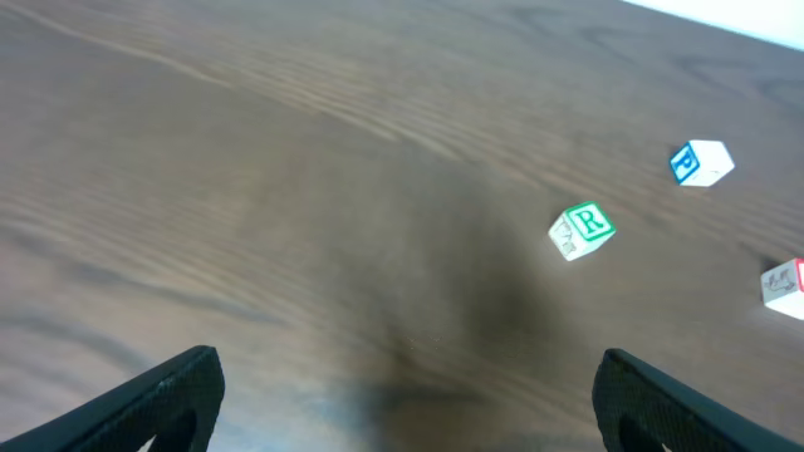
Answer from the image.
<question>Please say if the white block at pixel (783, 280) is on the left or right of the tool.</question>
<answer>right</answer>
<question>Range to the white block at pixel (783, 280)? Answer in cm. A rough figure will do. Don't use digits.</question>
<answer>thirty centimetres</answer>
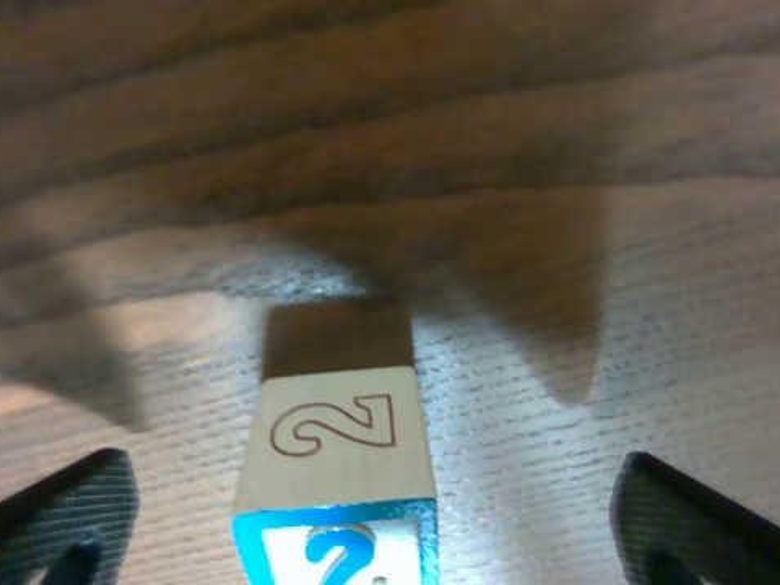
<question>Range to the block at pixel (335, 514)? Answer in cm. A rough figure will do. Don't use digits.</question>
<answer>seven centimetres</answer>
